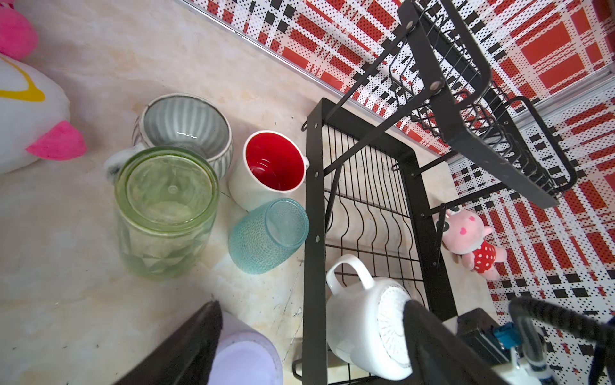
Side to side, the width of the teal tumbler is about 2.5 inches.
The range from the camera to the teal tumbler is 8.6 inches.
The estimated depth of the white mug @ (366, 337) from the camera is 8.4 inches.
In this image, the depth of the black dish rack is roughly 16.8 inches.
